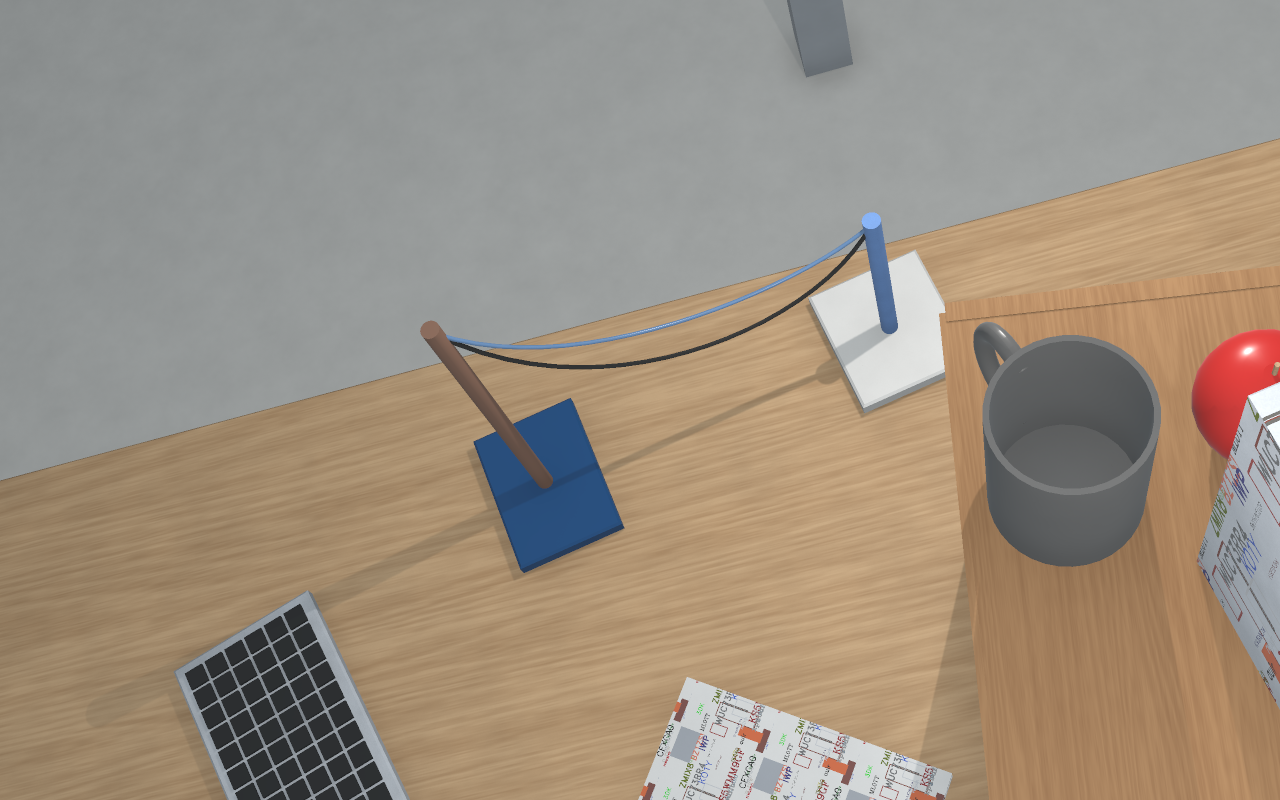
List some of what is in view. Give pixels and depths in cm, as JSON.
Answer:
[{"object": "mug", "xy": [1065, 441], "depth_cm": 84.0}]

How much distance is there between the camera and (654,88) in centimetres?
224.6

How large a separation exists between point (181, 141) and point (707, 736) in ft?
4.861

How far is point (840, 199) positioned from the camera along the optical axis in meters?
2.118

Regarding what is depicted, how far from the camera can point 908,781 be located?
3.966 ft

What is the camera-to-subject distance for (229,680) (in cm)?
134.9

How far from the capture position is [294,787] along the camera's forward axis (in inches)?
51.23

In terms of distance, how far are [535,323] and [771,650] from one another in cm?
94.1

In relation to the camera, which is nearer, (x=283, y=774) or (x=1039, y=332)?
(x=1039, y=332)

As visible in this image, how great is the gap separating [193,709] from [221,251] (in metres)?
1.073

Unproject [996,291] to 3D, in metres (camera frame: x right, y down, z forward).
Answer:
(0.295, -0.090, 1.358)

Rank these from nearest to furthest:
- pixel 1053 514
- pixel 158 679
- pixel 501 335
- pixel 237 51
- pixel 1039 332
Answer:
1. pixel 1053 514
2. pixel 1039 332
3. pixel 158 679
4. pixel 501 335
5. pixel 237 51

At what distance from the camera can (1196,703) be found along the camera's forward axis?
78.1 centimetres

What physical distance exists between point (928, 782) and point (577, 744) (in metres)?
0.272

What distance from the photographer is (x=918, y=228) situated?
207.8cm

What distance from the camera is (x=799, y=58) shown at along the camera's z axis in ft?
7.269

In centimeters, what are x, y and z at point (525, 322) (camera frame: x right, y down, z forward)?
(-15.0, -10.1, 214.6)

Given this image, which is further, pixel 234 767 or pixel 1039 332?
pixel 234 767
